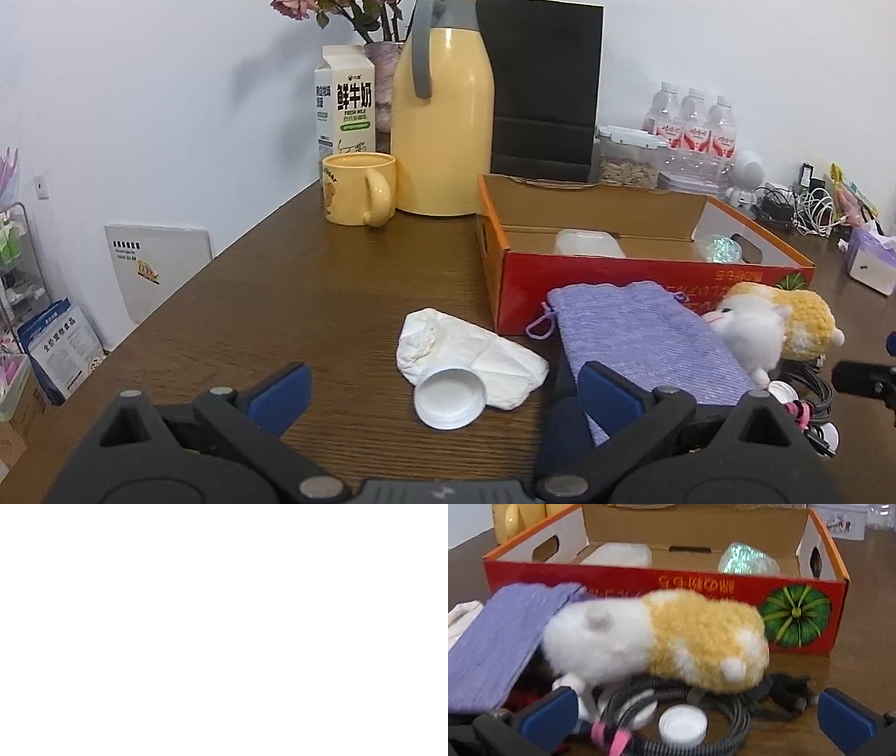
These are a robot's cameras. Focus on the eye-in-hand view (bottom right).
camera to the purple knit pouch @ [501, 647] distance pls
A rough figure will do.
Answer: 226 mm
Measure how far the purple knit pouch @ [501, 647] and the white bottle cap @ [683, 727] are from each other. A rough figure will do.
Answer: 134 mm
Quick check: width of the plush hamster @ [660, 640]? A rough figure will do.
Answer: 54 mm
In this picture, how far from the camera is the white bottle cap @ [683, 727]? A rough figure will do.
Answer: 218 mm
